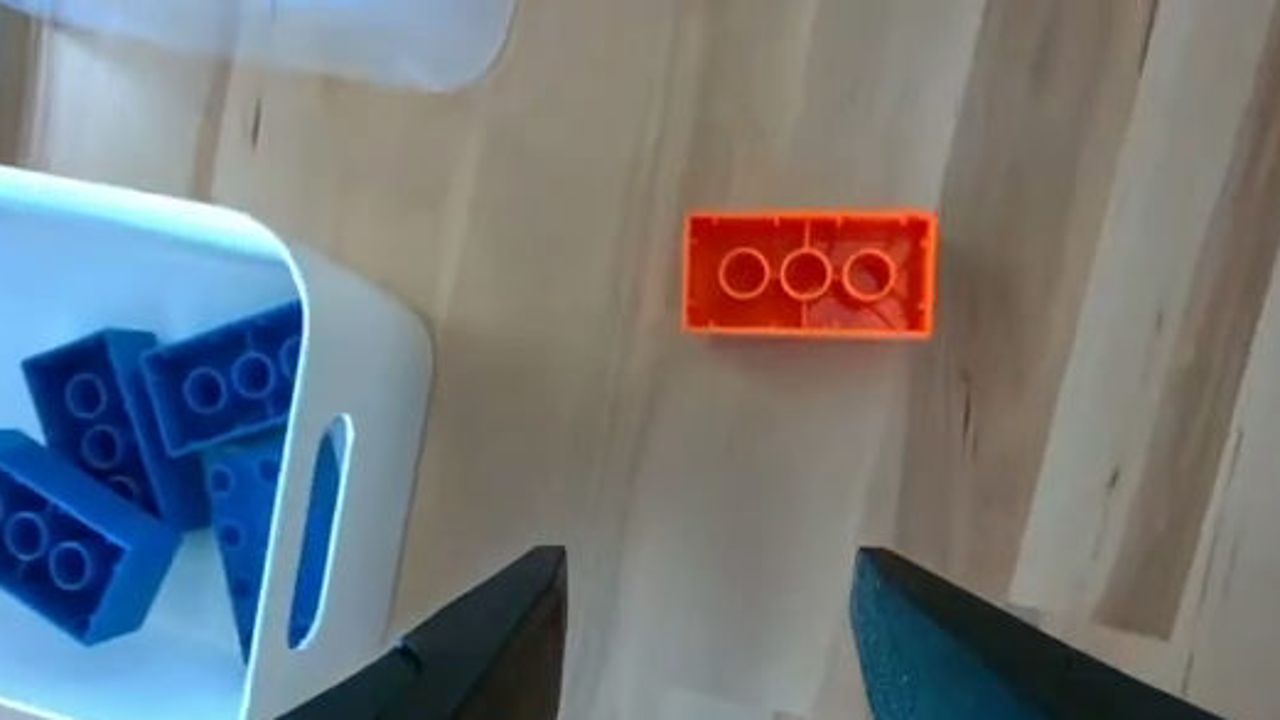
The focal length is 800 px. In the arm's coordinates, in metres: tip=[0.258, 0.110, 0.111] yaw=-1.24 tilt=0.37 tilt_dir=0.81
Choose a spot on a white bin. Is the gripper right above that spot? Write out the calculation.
White bin: at (13, 259)
Where the gripper would land: (762, 507)
Error right in the picture ~ -0.247 m
Error up in the picture ~ 0.083 m
Picture right, in the arm's axes = (cos(yaw), sin(yaw)) = (cos(-1.24), sin(-1.24)) = (0.325, -0.946)
Picture up, in the arm's axes = (-sin(yaw), cos(yaw)) = (0.946, 0.325)
Move = error right * picture right + error up * picture up = -0.247 * (0.325, -0.946) + 0.083 * (0.946, 0.325) = (-0.002, 0.261) m
Goal = tip + move = (0.258, 0.110) + (-0.002, 0.261) = (0.256, 0.371) m
Distance to move = sqrt((-0.002)**2 + 0.261**2) = 0.261 m
Lined up (within 0.02 m)? 0.261 >= 0.02, so no
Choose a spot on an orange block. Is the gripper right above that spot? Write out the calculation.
Orange block: at (794, 273)
Where the gripper would land: (762, 507)
Error right in the picture ~ 0.009 m
Error up in the picture ~ 0.064 m
Picture right, in the arm's axes = (cos(yaw), sin(yaw)) = (cos(-1.24), sin(-1.24)) = (0.325, -0.946)
Picture up, in the arm's axes = (-sin(yaw), cos(yaw)) = (0.946, 0.325)
Move = error right * picture right + error up * picture up = 0.009 * (0.325, -0.946) + 0.064 * (0.946, 0.325) = (0.063, 0.012) m
Goal = tip + move = (0.258, 0.110) + (0.063, 0.012) = (0.321, 0.122) m
Distance to move = sqrt(0.063**2 + 0.012**2) = 0.064 m
Lined up (within 0.02 m)? 0.064 >= 0.02, so no
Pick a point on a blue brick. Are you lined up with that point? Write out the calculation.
Blue brick: at (219, 377)
Where the gripper would land: (762, 507)
Error right in the picture ~ -0.155 m
Error up in the picture ~ 0.039 m
Picture right, in the arm's axes = (cos(yaw), sin(yaw)) = (cos(-1.24), sin(-1.24)) = (0.325, -0.946)
Picture up, in the arm's axes = (-sin(yaw), cos(yaw)) = (0.946, 0.325)
Move = error right * picture right + error up * picture up = -0.155 * (0.325, -0.946) + 0.039 * (0.946, 0.325) = (-0.013, 0.159) m
Goal = tip + move = (0.258, 0.110) + (-0.013, 0.159) = (0.245, 0.269) m
Distance to move = sqrt((-0.013)**2 + 0.159**2) = 0.160 m
Lined up (within 0.02 m)? 0.160 >= 0.02, so no
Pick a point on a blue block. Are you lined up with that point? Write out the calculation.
Blue block: at (18, 514)
Where the gripper would land: (762, 507)
Error right in the picture ~ -0.200 m
Error up in the picture ~ 0.001 m
Picture right, in the arm's axes = (cos(yaw), sin(yaw)) = (cos(-1.24), sin(-1.24)) = (0.325, -0.946)
Picture up, in the arm's axes = (-sin(yaw), cos(yaw)) = (0.946, 0.325)
Move = error right * picture right + error up * picture up = -0.200 * (0.325, -0.946) + 0.001 * (0.946, 0.325) = (-0.064, 0.190) m
Goal = tip + move = (0.258, 0.110) + (-0.064, 0.190) = (0.194, 0.300) m
Distance to move = sqrt((-0.064)**2 + 0.190**2) = 0.200 m
Lined up (within 0.02 m)? 0.200 >= 0.02, so no
